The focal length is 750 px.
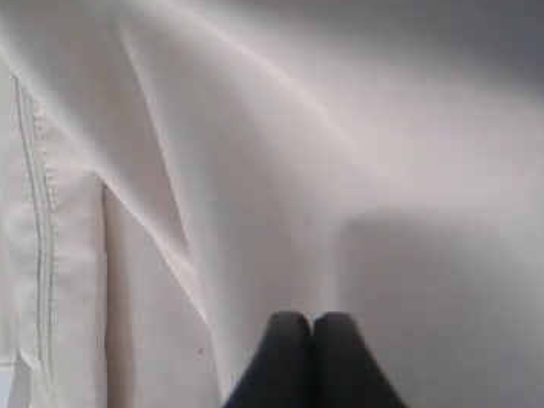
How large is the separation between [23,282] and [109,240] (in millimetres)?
44

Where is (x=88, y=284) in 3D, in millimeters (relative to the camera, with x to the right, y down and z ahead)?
(-75, 33, 315)

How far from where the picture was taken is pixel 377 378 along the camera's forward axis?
0.311 ft

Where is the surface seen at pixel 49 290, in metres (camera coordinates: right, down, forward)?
(-0.092, 0.036, 0.320)

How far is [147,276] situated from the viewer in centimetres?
31.2

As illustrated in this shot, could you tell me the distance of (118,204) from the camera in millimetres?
313

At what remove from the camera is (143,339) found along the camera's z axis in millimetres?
314

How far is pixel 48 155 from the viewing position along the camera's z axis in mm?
306

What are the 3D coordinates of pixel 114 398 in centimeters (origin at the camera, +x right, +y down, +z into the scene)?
(-6.5, 8.0, 31.9)

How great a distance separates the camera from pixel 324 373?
0.096m

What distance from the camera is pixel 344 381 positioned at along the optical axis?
9.4cm

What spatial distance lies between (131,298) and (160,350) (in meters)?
0.024

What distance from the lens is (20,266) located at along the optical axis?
327 millimetres

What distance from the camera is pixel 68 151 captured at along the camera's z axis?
11.92 inches
